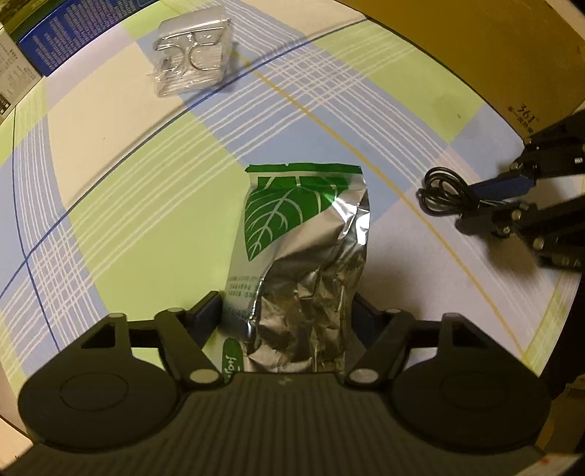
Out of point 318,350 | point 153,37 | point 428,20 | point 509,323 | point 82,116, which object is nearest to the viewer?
point 318,350

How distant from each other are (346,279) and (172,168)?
0.149 m

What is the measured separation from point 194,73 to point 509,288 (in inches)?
12.58

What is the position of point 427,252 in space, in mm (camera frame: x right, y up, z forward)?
(97, -14, 169)

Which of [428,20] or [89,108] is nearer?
[428,20]

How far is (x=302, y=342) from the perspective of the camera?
0.119 m

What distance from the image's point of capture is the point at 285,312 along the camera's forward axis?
0.120 m

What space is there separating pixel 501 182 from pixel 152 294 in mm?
248

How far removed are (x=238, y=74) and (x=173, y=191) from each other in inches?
4.89

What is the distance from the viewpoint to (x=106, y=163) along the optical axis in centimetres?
19.4

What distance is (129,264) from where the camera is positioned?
17.2cm

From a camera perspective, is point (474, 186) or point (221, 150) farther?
point (221, 150)

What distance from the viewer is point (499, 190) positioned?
0.461 ft

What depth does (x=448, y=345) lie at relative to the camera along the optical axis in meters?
0.067

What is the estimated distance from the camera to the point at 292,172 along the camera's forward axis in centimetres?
14.8

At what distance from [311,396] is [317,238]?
82 millimetres

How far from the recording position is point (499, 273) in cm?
16.2

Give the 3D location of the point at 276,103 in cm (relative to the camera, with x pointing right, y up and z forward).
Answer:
(-0.7, 10.6, 20.6)

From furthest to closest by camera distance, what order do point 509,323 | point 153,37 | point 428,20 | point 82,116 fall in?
point 153,37 → point 82,116 → point 428,20 → point 509,323

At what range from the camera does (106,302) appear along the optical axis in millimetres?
164

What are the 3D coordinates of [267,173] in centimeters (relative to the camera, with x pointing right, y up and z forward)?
(-1.0, 3.4, 15.5)

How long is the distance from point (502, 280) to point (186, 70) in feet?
1.044

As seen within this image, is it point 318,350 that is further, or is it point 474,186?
point 474,186
